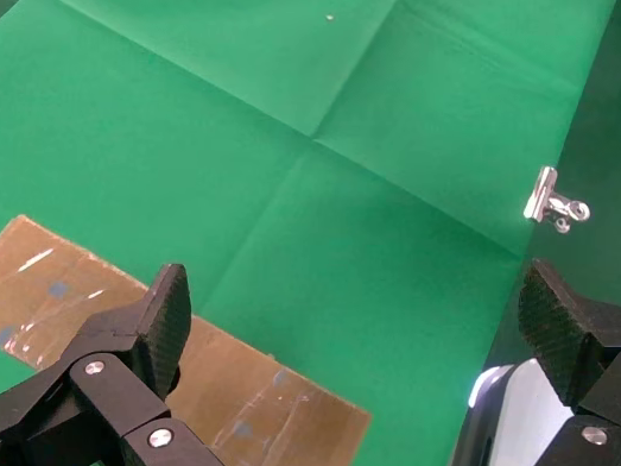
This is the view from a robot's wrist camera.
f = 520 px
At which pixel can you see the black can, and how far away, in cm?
black can not visible

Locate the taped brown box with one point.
(268, 404)

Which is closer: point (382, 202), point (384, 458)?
point (384, 458)

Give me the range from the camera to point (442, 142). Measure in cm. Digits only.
61.0

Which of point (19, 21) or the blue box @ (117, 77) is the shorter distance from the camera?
not in this picture

